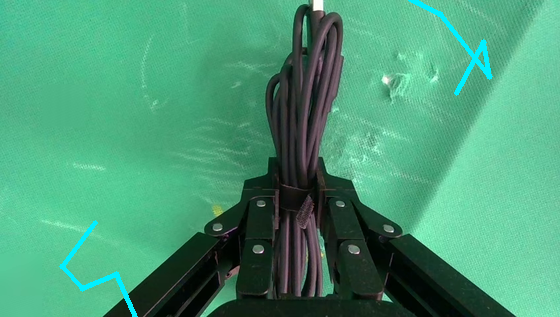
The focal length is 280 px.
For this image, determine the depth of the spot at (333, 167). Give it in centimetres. About 16.5 cm
